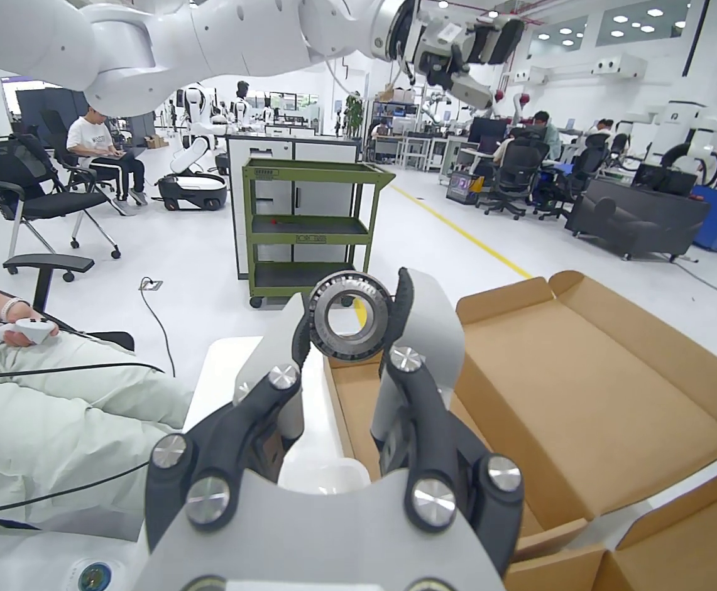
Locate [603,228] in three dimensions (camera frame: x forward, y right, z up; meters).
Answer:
(2.637, 2.135, 0.583)

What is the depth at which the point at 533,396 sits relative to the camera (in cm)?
39.9

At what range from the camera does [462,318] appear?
0.527 m

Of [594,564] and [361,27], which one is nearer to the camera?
[594,564]

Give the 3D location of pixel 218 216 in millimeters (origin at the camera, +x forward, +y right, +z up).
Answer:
(2960, -1447, 819)

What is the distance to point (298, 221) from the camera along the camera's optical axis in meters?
1.658

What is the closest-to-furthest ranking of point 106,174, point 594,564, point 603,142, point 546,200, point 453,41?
point 594,564, point 453,41, point 106,174, point 603,142, point 546,200

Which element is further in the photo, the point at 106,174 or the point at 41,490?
the point at 106,174

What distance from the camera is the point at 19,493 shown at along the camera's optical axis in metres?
0.397

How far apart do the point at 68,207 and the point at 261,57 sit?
202.2 cm

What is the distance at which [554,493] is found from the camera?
32.1 cm

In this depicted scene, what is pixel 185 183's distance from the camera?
9.585 feet

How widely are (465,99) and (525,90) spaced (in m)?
6.606

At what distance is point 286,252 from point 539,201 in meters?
3.123

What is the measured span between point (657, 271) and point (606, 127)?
1.745 metres

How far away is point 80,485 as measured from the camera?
0.437m

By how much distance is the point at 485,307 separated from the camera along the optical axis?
52.8 cm

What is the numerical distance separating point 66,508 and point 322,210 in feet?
5.268

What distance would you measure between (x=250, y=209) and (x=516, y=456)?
1.418m

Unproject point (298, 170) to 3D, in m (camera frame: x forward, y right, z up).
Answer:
(1.307, -0.273, 0.559)

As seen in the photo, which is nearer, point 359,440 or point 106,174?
point 359,440

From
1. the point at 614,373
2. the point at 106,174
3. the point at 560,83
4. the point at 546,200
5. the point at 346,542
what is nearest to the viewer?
the point at 346,542

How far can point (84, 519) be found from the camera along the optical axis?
45.6 cm
